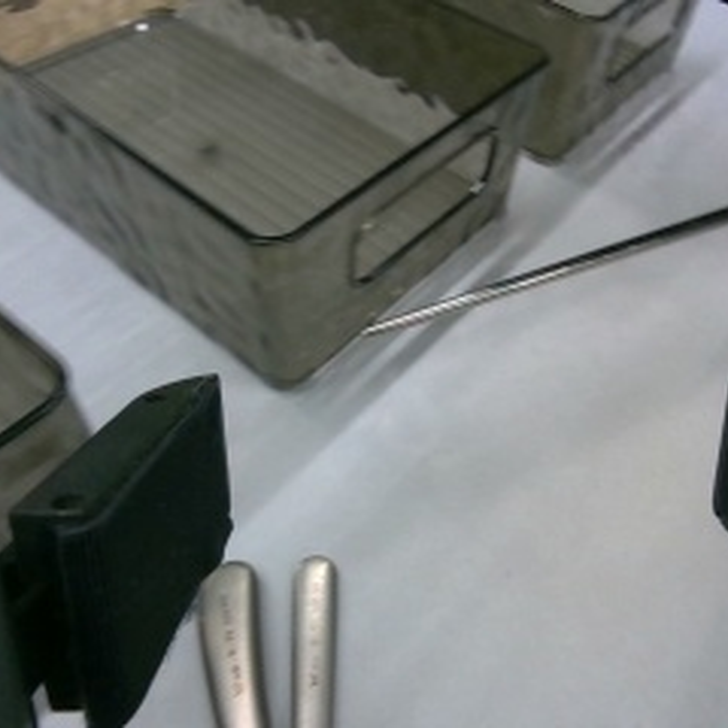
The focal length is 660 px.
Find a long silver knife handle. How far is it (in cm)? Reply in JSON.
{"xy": [225, 605], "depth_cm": 19.5}
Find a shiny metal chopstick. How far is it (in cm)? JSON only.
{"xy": [462, 298], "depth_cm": 27.8}
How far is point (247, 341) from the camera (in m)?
0.231
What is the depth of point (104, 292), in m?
0.263
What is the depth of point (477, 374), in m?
0.257
